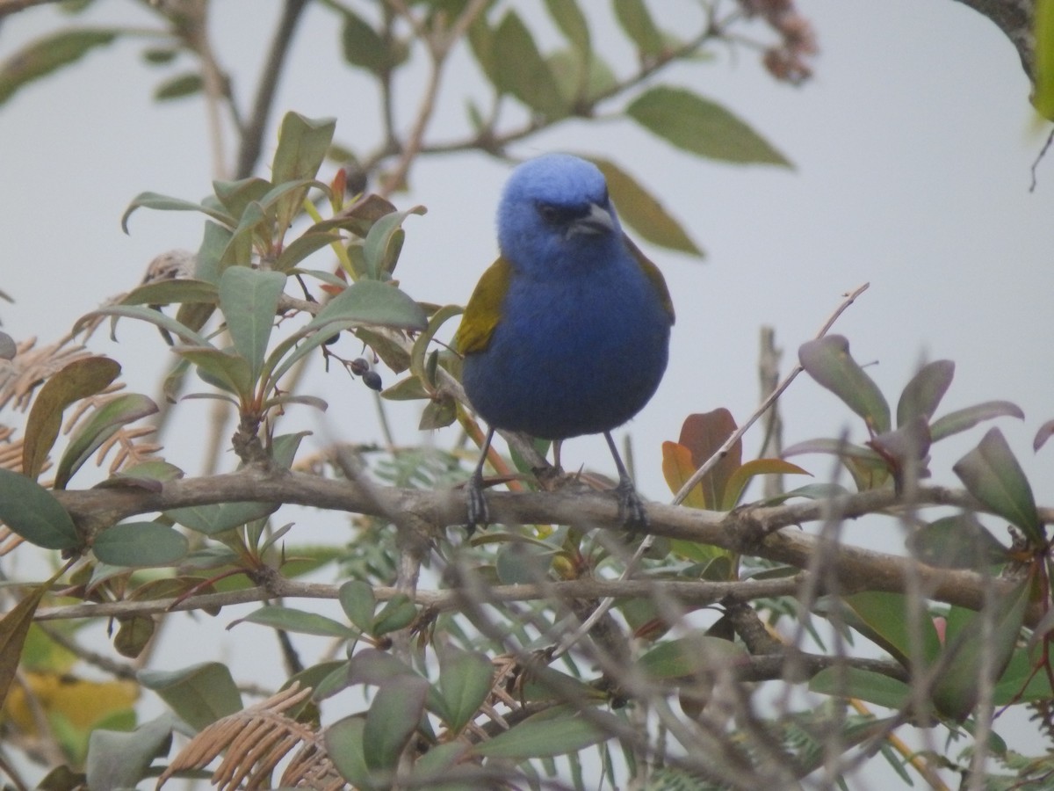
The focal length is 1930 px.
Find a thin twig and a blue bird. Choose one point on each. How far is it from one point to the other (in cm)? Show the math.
Thin twig: at (699, 475), depth ≈ 49.4 cm
Blue bird: at (562, 322), depth ≈ 62.7 cm
Difference in the image plane ≈ 5.5 cm
Depth difference = 62.7 - 49.4 = 13.3 cm
Distance = √(difference in the image plane² + depth difference²) = √(5.5² + 13.3²) = 14.4 cm
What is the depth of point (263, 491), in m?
0.472
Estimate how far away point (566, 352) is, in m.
0.620
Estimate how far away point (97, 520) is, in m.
0.477
